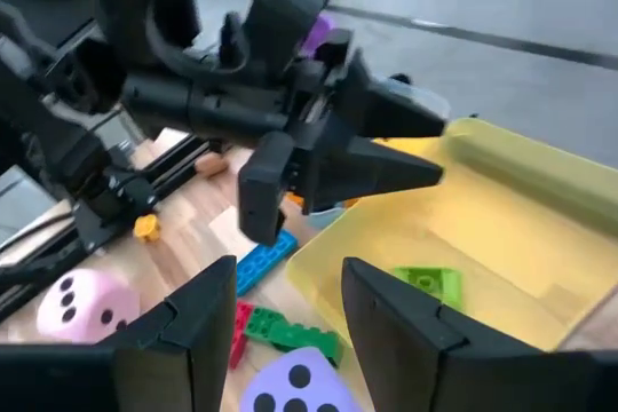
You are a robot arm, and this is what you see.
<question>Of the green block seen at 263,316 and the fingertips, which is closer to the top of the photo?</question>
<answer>The fingertips are nearer the top of the photo than the green block seen at 263,316.</answer>
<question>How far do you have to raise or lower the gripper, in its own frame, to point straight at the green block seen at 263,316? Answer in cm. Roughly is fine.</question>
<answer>The gripper should go 18 centimetres down.</answer>
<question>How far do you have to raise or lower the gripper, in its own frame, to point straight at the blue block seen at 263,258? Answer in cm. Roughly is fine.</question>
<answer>Move 15 centimetres down.</answer>
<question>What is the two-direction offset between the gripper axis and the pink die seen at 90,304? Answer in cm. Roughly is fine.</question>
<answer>It's 19 centimetres to the left and 18 centimetres down.</answer>
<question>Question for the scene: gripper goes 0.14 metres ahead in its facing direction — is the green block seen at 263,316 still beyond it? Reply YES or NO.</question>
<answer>YES</answer>
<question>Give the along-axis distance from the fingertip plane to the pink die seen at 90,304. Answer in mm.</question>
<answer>That'd be 237 millimetres.</answer>
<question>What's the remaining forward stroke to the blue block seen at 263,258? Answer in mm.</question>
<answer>About 287 millimetres along the axis.</answer>
